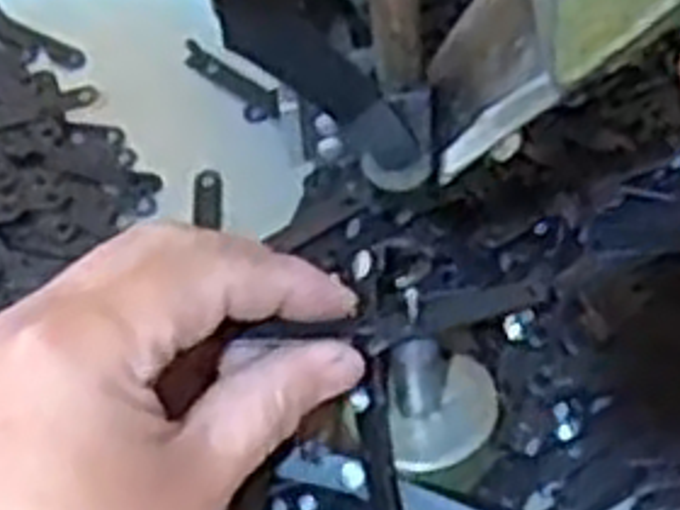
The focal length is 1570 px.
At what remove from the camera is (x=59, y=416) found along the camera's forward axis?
32.8cm

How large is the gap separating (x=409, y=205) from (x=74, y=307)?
141 mm

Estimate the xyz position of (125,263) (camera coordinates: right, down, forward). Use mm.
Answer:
(-49, 2, 360)

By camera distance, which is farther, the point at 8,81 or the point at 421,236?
the point at 8,81

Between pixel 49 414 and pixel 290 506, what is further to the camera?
pixel 290 506

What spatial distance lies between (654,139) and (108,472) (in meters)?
0.206

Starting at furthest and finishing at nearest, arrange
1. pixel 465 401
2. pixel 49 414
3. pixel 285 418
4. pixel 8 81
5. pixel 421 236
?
pixel 8 81, pixel 421 236, pixel 465 401, pixel 285 418, pixel 49 414

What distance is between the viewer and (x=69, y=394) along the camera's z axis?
1.077 feet

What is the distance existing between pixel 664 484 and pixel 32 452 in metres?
0.167

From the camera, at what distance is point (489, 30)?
321 millimetres

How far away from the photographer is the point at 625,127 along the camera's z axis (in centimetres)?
46.4

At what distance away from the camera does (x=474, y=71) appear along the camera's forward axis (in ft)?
1.047

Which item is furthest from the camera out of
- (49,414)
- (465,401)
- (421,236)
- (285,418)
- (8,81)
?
(8,81)

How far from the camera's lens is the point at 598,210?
452 mm

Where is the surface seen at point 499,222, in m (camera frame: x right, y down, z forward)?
(0.046, -0.010, 0.454)

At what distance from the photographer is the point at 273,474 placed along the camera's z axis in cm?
40.5

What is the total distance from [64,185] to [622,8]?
260mm

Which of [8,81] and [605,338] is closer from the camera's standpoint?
[605,338]

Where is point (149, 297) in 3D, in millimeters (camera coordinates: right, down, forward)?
(-42, 9, 345)

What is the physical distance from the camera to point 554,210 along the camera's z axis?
1.490 ft

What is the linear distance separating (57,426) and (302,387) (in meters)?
0.068

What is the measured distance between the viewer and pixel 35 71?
0.526 meters

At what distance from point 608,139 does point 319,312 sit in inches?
5.11
